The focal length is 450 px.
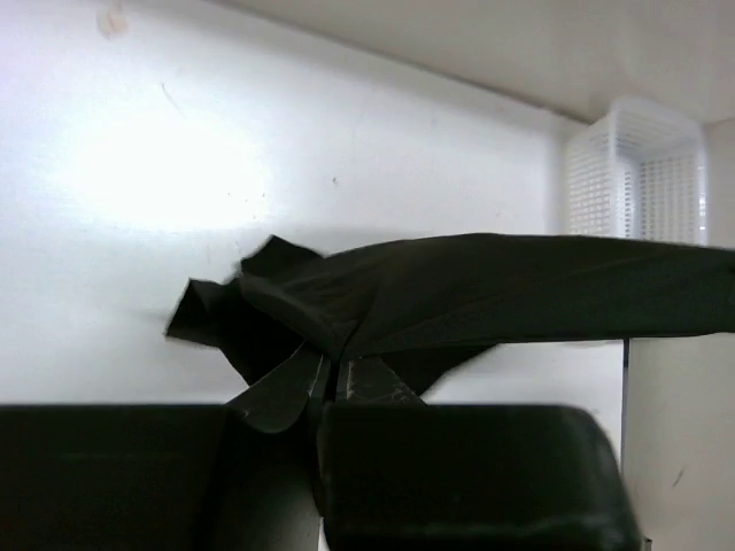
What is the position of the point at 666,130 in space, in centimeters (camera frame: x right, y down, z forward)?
(49.7, -24.1, 71.9)

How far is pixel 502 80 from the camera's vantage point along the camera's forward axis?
0.62 meters

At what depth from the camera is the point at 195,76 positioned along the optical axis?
1.499 ft

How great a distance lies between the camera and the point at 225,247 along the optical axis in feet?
1.55

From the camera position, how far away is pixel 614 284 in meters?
0.19

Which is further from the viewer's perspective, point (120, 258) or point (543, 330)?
point (120, 258)

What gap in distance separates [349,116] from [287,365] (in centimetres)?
48.6

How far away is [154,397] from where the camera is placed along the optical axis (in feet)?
1.44

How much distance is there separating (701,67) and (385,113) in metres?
0.40

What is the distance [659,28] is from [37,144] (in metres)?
0.63

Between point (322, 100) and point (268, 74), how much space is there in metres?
0.07

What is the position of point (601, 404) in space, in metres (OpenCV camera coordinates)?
(0.421, 0.217, 0.776)

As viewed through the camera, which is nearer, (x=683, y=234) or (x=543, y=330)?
(x=543, y=330)

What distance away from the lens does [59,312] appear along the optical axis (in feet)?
1.32

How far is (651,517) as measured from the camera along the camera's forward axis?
1.15 inches

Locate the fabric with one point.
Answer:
[482, 288]

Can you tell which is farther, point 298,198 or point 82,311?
point 298,198

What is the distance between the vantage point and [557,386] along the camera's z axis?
2.362ft
